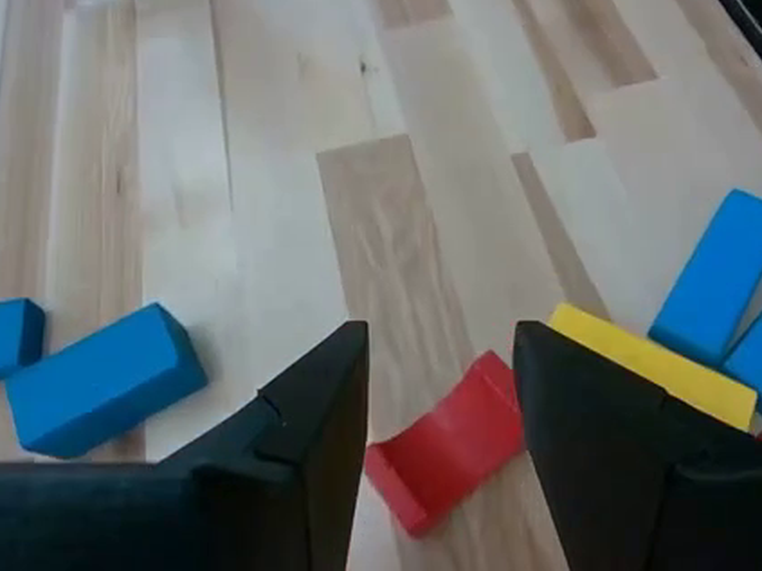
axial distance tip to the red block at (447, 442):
7.5 centimetres
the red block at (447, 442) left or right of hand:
right
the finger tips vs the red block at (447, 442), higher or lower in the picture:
higher
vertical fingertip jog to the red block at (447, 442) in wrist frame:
down: 7.9 centimetres
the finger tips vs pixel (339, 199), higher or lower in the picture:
lower
